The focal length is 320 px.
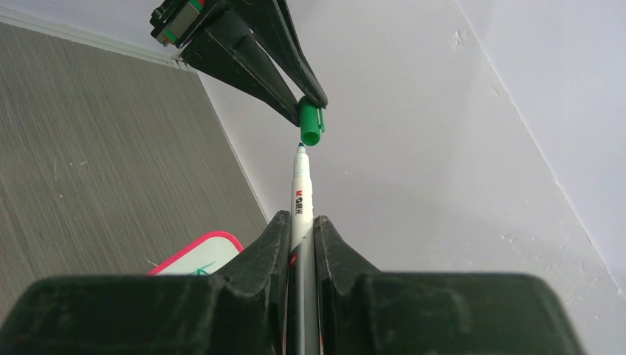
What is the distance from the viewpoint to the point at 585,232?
0.554 m

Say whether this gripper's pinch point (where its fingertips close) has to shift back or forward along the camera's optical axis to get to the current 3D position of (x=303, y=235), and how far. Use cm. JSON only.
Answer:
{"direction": "back", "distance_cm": 2.8}

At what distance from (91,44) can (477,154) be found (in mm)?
768

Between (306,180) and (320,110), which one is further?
(320,110)

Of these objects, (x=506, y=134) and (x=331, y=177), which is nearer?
(x=506, y=134)

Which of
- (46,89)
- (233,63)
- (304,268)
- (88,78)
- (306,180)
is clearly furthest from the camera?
(88,78)

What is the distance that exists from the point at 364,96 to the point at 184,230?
45.3cm

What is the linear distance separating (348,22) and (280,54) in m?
0.584

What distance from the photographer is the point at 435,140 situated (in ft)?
2.100

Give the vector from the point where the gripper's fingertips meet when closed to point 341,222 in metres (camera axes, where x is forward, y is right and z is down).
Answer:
(0.580, 0.077, 0.076)

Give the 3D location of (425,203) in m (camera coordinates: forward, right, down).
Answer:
(0.657, 0.240, 0.044)

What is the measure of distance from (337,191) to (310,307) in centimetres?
63.6

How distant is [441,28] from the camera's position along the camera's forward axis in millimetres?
616

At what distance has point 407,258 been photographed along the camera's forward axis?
68.2 centimetres

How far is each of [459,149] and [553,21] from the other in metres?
0.261

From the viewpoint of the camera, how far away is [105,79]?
592 mm

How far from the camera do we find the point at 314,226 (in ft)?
0.404

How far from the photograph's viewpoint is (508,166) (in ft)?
1.949

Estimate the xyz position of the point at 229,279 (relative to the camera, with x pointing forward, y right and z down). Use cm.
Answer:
(7.4, -1.9, 2.3)

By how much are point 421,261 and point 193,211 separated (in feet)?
1.563

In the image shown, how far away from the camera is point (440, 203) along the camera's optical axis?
0.646 m

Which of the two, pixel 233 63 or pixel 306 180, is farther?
pixel 233 63

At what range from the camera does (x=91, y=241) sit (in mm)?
441

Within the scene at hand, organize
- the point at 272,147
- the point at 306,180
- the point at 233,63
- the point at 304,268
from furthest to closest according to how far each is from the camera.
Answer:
the point at 272,147 → the point at 233,63 → the point at 306,180 → the point at 304,268

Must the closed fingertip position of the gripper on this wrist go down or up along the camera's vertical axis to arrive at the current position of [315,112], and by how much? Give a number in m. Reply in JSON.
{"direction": "up", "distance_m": 0.060}

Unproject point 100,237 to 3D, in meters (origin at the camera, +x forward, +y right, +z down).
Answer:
(0.453, -0.298, 0.080)

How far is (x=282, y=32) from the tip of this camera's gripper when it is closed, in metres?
0.102
